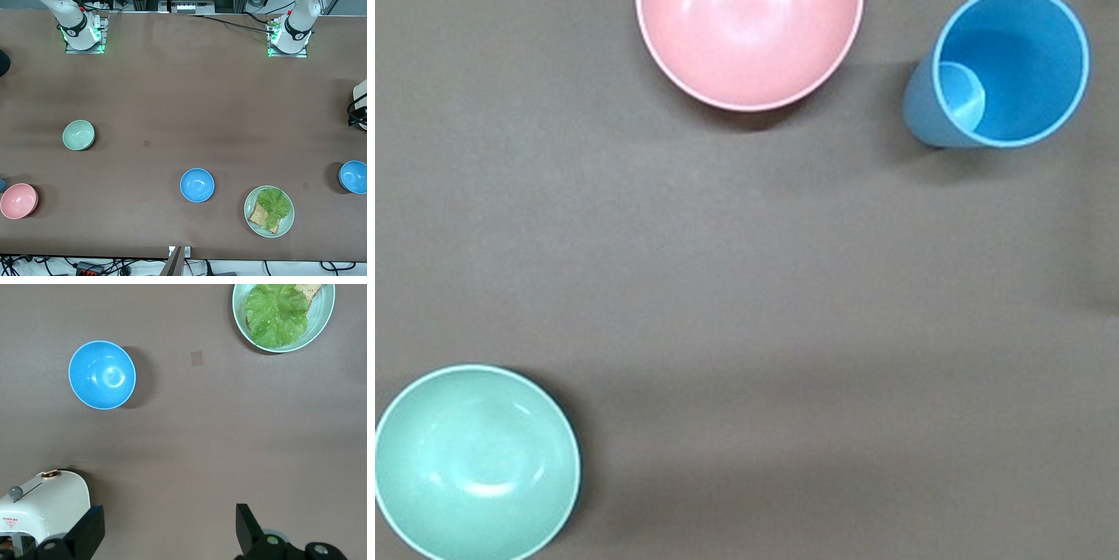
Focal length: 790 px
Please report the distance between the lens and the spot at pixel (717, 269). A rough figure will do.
55 cm
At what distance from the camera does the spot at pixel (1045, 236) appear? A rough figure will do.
57 cm
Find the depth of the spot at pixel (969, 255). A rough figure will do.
56 cm
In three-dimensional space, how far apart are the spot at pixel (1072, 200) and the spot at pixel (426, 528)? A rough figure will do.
49 cm
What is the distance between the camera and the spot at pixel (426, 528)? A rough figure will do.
50 cm
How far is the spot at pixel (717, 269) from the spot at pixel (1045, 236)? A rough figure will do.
22 cm
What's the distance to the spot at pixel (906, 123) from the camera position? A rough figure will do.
55 cm
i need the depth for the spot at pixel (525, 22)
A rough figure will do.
53 cm
